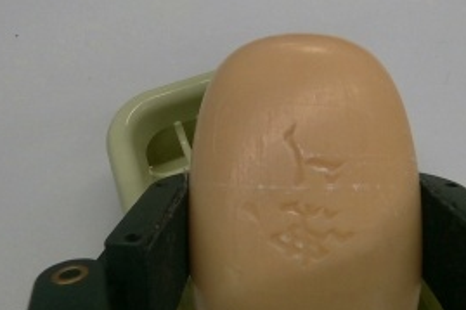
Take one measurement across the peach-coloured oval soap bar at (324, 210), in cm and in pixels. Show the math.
True size: about 4.7 cm
Opposite edges: (191, 210), (418, 210)
Size in pixels = 418 - 191 = 227 px
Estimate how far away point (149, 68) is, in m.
0.18
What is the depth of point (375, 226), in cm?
7.2
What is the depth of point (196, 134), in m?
0.09
